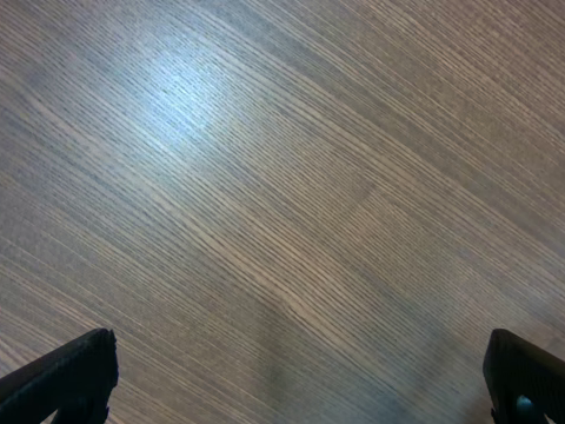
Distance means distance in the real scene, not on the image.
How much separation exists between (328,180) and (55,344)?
0.664 ft

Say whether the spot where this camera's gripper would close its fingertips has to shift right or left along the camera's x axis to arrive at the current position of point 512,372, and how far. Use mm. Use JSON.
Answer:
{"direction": "right", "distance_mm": 46}

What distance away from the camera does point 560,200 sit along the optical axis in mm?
245

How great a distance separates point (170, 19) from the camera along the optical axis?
240 millimetres

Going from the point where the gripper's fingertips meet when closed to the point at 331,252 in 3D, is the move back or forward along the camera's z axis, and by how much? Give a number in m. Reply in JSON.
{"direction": "forward", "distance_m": 0.151}

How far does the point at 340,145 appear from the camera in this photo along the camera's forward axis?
24.3cm

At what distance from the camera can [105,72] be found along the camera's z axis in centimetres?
24.1

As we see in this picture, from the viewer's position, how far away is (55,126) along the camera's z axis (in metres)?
0.24

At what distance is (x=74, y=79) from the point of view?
0.24 m

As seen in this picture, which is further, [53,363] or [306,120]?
[306,120]

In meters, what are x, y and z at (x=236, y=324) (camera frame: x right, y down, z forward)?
(-0.030, 0.072, 0.248)

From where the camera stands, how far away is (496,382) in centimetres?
8.7

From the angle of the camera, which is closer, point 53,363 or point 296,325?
point 53,363

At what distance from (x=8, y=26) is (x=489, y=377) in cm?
30.5

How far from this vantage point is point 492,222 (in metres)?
0.24

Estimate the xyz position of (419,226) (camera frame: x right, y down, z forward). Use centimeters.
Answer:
(9.0, 1.0, 24.5)

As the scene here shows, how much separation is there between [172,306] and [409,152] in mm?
181

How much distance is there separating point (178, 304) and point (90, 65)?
6.23 inches

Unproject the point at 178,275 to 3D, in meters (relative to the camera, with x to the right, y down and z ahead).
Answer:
(-0.066, 0.040, 0.246)

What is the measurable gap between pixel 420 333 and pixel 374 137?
0.437 ft

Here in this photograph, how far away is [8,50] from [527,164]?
0.34 metres

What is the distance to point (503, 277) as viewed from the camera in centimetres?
24.7

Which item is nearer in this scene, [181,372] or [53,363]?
[53,363]

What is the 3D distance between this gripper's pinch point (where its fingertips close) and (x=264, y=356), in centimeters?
16.6

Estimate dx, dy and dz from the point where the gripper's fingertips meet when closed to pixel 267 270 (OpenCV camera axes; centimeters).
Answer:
(-1.4, 0.3, 15.1)
